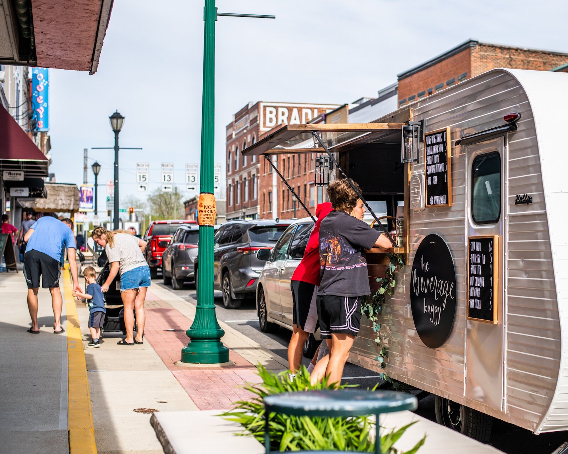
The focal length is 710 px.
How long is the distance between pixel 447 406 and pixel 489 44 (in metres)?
30.9

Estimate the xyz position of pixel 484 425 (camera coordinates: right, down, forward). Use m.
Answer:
(1.47, 1.45, 5.21)

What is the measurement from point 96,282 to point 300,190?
151 ft

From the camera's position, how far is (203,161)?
8.52 m

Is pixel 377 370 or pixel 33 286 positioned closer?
pixel 377 370

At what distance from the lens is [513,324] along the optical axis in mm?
4527

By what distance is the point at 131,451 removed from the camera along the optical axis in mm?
5020

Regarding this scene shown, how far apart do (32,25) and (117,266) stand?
413 cm

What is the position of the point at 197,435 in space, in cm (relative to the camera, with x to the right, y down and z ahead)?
(-55, 133, 455)

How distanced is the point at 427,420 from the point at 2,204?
2505 cm

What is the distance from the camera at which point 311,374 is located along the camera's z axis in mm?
6141

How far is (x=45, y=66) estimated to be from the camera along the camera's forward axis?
7031 mm

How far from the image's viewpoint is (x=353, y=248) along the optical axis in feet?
18.9

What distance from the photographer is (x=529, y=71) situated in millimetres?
4840

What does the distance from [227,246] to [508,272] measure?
1077cm

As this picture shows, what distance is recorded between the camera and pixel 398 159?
831 centimetres

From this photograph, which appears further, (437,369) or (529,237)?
(437,369)

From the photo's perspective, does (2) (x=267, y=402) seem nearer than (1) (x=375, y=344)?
Yes

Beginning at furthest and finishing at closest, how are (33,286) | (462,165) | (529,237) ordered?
(33,286) → (462,165) → (529,237)

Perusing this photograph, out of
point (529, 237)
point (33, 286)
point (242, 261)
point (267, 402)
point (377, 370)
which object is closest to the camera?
point (267, 402)

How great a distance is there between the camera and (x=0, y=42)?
19.8 ft

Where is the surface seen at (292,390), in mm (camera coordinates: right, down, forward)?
(52, 1022, 4434)

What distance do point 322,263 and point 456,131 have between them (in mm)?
1514
